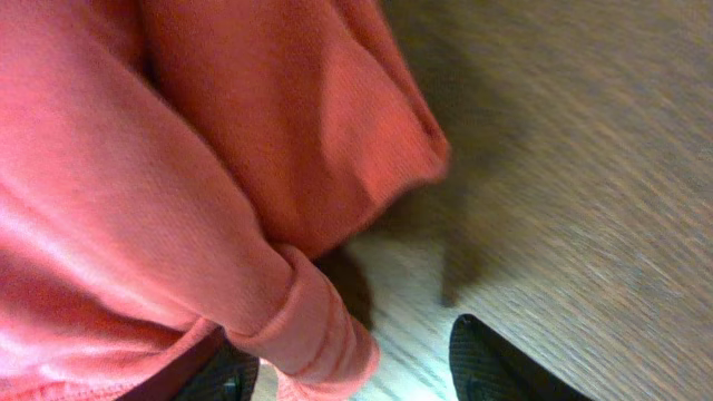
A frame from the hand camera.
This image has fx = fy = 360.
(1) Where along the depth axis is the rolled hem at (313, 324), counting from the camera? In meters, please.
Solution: Approx. 0.09m.
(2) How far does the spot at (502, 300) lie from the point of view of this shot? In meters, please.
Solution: Approx. 0.11m.
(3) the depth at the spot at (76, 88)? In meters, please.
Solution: Approx. 0.07m.
